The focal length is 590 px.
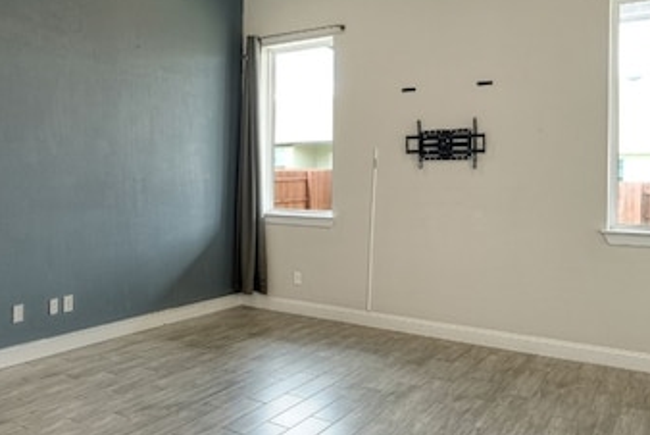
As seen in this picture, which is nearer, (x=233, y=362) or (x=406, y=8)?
(x=233, y=362)

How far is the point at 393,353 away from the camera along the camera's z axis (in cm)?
462

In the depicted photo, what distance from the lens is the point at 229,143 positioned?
588 cm

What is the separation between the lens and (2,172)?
147 inches

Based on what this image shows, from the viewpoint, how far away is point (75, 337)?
14.2ft

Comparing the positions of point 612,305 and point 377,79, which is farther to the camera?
point 377,79

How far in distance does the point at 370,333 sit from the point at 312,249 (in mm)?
1010

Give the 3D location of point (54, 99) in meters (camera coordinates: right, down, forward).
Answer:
(-2.00, -0.87, 4.07)

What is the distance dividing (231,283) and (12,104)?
2.93m

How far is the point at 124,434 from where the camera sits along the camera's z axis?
293cm

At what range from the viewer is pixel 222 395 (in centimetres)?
353

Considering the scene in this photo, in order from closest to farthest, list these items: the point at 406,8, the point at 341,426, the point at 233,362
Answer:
the point at 341,426 < the point at 233,362 < the point at 406,8

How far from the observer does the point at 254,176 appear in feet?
19.3

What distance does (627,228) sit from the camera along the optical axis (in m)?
4.47

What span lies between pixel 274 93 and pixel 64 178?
2563 mm

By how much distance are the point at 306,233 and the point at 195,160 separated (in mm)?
1285

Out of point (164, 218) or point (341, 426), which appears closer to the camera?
point (341, 426)

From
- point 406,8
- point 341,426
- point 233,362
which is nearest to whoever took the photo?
point 341,426

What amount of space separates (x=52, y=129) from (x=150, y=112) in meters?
1.02

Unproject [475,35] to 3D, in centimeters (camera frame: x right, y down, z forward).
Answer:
(118, -146, 485)

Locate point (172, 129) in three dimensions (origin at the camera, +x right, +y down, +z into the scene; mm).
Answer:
(-1402, -798, 5170)

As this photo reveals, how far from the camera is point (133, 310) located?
4850mm

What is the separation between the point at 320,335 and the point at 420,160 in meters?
1.70
